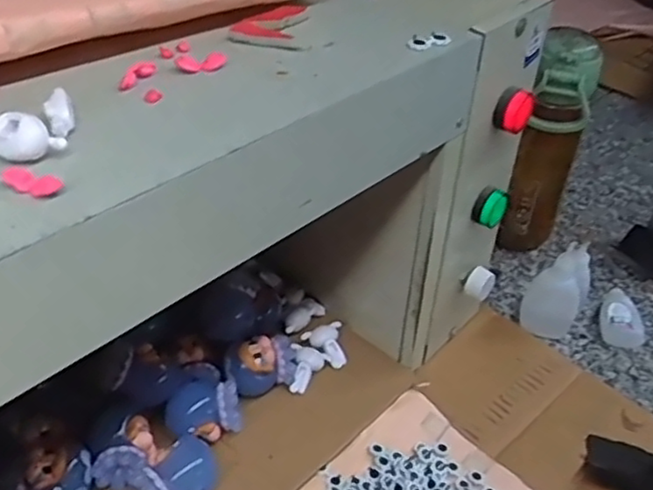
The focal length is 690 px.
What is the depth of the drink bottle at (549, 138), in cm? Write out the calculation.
Edge pixels: (580, 29), (525, 250)
Physical size ≈ 21.0 cm
Apparent size = √((580 − 525)² + (250 − 29)²) = 228 px
Distance = focal length × physical size / apparent size = 690 × 21.0 / 228 = 63.6 cm
